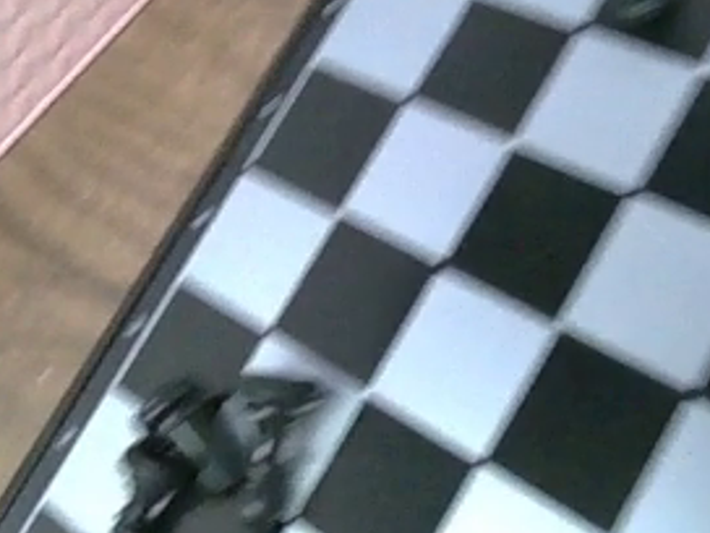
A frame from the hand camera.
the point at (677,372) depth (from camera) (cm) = 20
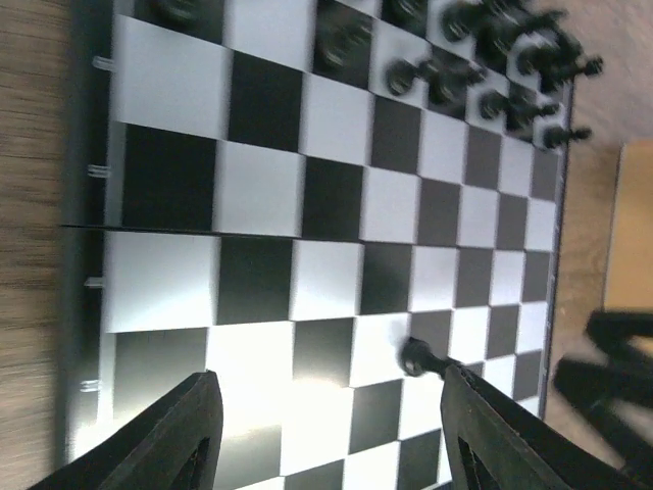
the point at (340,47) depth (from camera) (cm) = 16
